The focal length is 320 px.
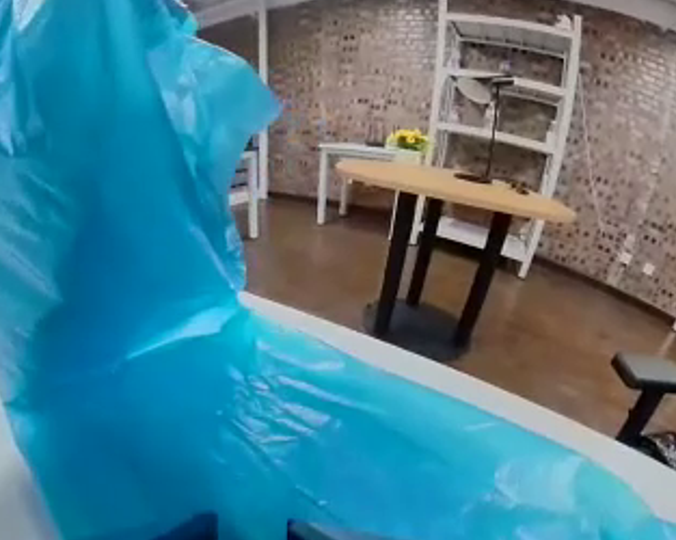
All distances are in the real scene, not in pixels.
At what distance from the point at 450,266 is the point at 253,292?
5.257 feet

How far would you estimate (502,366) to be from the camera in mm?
1541

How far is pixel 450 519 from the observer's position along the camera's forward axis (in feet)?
0.345

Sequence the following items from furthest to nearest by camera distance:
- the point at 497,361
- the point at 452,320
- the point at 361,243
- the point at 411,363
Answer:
the point at 361,243, the point at 452,320, the point at 497,361, the point at 411,363

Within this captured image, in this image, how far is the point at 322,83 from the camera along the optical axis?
3.639 meters

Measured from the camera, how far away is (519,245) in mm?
2900

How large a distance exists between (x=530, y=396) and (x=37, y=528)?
5.540 ft

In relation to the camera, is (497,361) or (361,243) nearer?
(497,361)

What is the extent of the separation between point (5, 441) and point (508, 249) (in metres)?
3.166

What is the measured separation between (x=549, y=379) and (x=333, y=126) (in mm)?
3260

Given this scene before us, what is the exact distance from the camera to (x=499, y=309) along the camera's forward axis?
6.877 feet

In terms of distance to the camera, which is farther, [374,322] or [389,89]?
[389,89]

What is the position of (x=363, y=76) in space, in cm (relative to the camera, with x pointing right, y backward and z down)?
(33.2, -342.4, -202.3)

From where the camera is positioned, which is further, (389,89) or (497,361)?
(389,89)

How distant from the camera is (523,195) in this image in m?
1.359

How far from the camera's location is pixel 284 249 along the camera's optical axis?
262.9 cm

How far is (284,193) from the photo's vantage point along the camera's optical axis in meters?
4.344

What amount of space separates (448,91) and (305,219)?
179.0cm

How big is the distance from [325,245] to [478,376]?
5.540ft

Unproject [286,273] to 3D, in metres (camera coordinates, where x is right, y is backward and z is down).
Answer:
(-0.344, -2.219, 0.016)

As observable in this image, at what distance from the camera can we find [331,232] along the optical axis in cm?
314.0

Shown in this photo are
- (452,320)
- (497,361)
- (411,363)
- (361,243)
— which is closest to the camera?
(411,363)

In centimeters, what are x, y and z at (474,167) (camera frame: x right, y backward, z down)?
(129.8, -320.1, -99.5)
